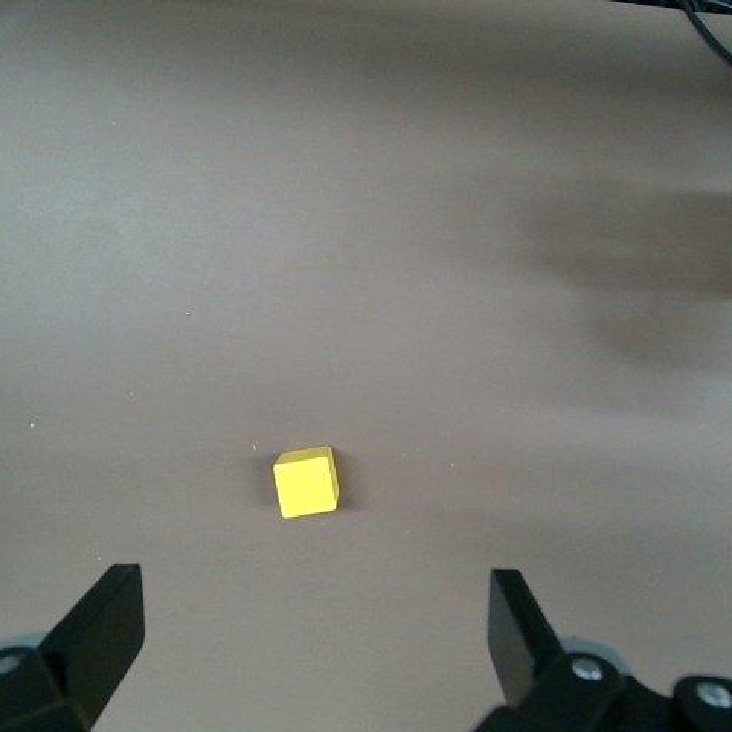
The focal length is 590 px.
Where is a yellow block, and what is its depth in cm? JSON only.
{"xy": [307, 488], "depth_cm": 51.7}
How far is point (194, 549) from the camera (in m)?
0.58
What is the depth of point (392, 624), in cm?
57.8
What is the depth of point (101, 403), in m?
0.57
